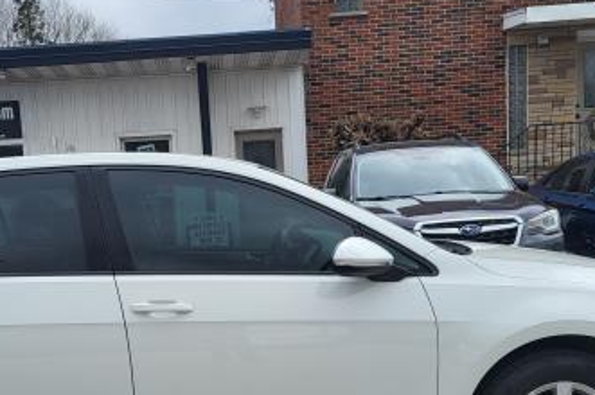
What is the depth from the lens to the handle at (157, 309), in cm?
303.8
